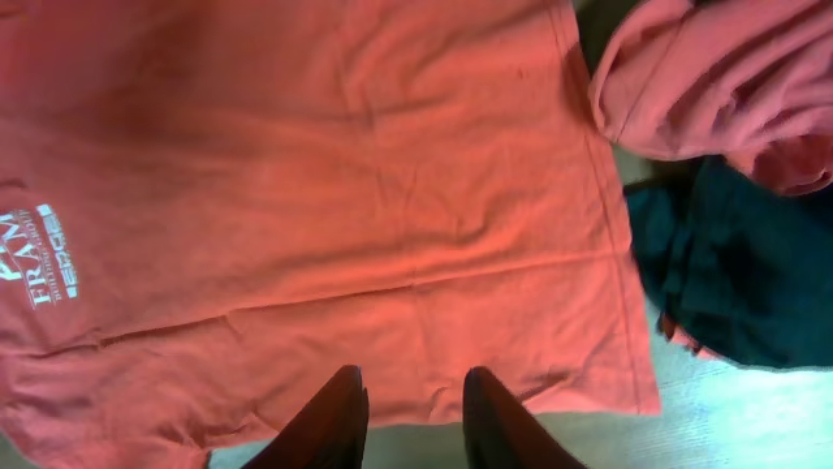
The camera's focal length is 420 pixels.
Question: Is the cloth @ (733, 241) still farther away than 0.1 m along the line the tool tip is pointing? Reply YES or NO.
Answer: YES

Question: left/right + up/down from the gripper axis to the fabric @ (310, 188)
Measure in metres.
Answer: left: 0.088, then down: 0.043

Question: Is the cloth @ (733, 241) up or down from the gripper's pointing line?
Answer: down

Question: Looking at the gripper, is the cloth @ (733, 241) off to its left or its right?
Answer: right

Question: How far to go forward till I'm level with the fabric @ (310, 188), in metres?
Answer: 0.268

